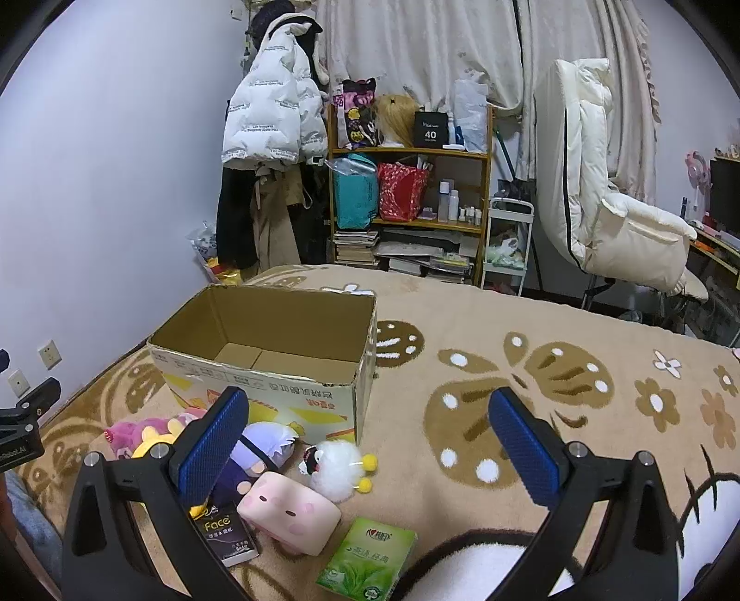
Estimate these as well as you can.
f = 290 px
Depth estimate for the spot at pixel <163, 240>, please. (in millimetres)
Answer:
1006 mm
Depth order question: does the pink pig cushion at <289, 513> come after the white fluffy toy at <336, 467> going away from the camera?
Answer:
no
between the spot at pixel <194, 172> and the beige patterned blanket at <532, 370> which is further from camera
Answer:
the spot at pixel <194, 172>
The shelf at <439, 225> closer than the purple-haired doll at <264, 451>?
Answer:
no
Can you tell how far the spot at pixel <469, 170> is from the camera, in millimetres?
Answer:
1206 mm
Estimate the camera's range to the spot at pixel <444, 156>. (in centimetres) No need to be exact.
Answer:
109 cm
